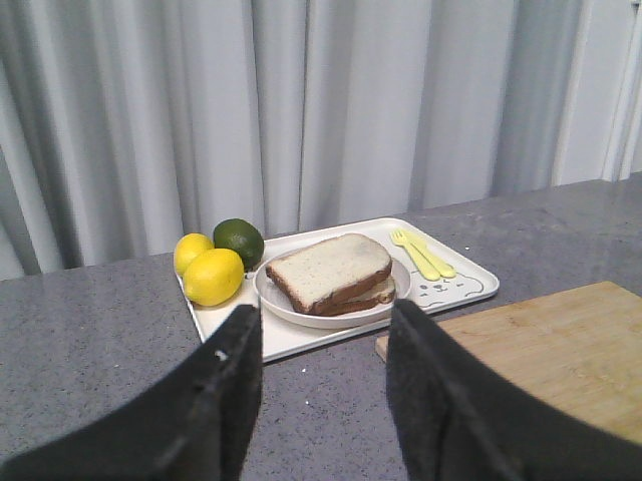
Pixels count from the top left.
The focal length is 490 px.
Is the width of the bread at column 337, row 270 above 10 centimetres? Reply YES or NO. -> YES
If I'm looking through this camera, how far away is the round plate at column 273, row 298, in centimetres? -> 61.5 centimetres
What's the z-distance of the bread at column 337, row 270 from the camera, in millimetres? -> 588 millimetres
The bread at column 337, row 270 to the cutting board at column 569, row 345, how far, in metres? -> 0.258 metres
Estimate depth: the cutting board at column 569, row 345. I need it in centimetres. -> 51.2 centimetres
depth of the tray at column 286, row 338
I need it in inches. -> 21.6 inches
